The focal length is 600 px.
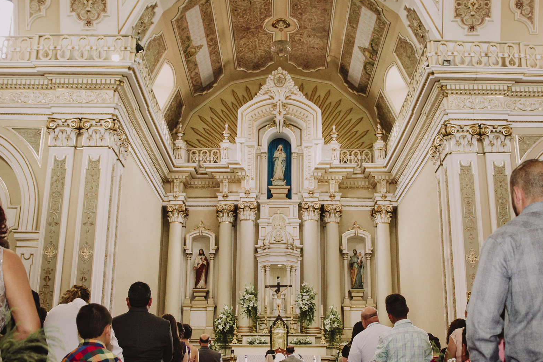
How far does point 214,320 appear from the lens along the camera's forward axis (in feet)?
47.9

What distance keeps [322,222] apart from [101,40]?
7.59 m

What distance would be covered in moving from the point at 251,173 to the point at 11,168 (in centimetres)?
677

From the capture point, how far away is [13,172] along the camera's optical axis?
996 centimetres

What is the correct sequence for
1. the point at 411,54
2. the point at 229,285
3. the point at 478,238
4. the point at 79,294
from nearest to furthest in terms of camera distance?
the point at 79,294 → the point at 478,238 → the point at 411,54 → the point at 229,285

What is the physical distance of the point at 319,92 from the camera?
55.5 ft

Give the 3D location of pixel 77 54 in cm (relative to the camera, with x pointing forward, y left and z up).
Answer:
(1029, 331, 216)

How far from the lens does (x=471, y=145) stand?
33.0 ft

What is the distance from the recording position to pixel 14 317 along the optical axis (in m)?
2.42

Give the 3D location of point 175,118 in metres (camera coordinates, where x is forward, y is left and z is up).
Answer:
(15.87, 2.55, 1.65)

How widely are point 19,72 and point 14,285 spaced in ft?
28.5

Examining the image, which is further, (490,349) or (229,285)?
(229,285)

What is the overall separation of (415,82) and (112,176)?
6.04 metres

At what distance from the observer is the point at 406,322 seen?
4712mm

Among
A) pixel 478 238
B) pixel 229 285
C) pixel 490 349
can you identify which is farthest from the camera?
pixel 229 285

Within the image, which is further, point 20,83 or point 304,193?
point 304,193

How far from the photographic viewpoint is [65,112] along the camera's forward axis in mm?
10044

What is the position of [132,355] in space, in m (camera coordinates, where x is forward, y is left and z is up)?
(4.48, 1.05, -1.32)

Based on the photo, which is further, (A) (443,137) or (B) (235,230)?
(B) (235,230)

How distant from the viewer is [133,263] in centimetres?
1179

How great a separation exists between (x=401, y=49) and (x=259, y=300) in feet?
22.0

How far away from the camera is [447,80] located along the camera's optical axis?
33.5 feet

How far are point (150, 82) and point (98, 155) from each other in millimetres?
3123
